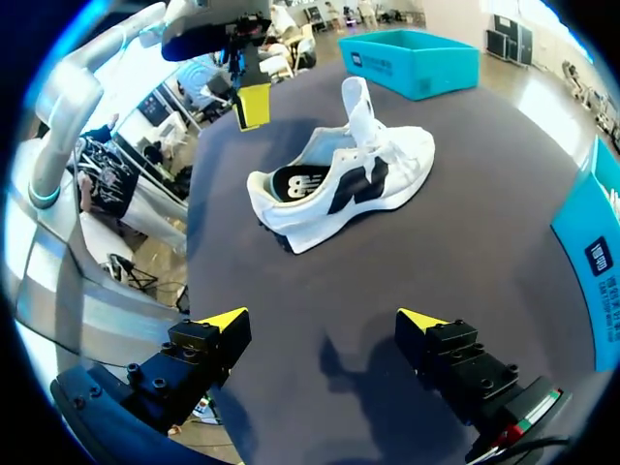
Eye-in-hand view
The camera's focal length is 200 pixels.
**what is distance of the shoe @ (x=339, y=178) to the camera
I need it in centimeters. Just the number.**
22.2

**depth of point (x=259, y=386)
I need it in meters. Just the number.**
0.225

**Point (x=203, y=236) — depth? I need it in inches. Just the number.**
15.1

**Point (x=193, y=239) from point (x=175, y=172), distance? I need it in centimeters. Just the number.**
323.2

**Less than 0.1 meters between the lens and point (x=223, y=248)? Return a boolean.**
false

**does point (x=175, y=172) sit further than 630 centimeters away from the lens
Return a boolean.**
false

